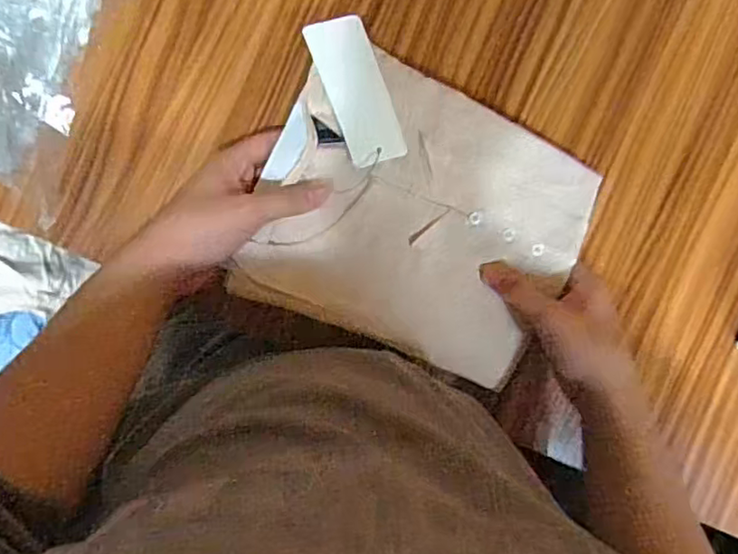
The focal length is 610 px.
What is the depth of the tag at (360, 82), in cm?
47.7
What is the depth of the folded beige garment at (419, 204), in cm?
48.4
